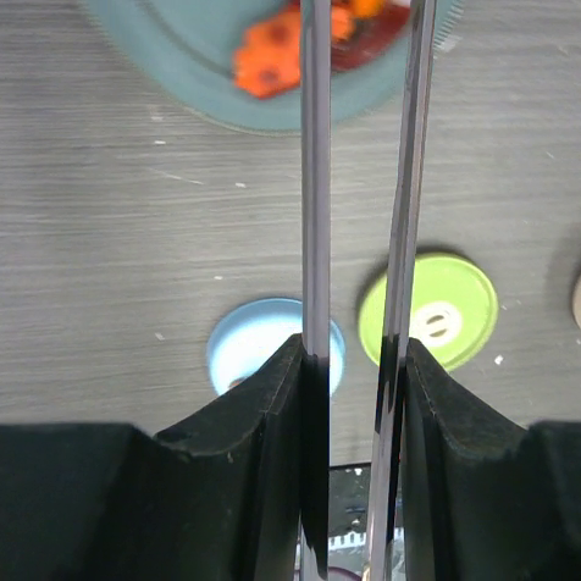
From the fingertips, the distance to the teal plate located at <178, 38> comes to 218 mm.
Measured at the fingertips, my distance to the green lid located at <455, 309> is 256 mm.
